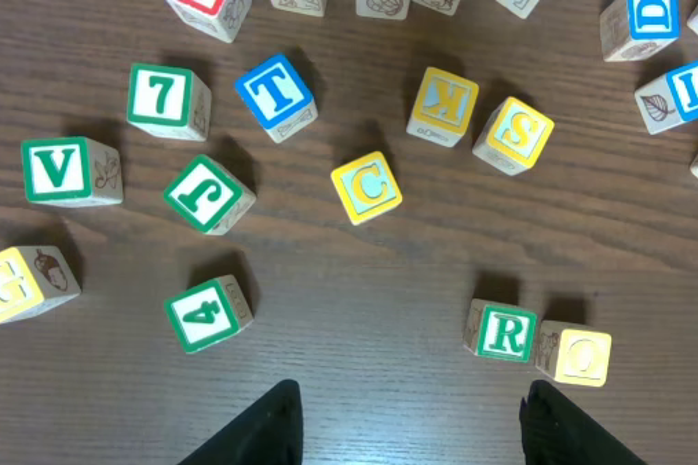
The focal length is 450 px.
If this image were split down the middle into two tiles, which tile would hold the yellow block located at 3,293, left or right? left
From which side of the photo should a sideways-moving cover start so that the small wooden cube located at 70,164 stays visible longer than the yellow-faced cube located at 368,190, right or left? right
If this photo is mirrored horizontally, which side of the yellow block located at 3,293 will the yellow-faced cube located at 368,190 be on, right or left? left
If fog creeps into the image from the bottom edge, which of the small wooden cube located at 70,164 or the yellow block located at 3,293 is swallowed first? the yellow block
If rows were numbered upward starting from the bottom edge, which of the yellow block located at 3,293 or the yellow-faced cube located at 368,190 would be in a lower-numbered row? the yellow block
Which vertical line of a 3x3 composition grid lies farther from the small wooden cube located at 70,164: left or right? right
